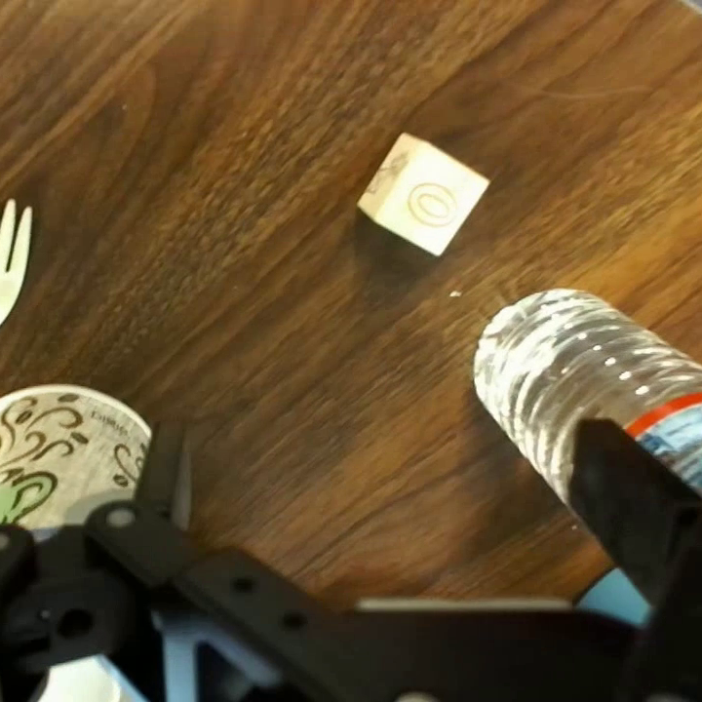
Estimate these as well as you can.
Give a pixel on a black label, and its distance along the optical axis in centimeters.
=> No black label in view, so I can't say.
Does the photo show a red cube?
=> no
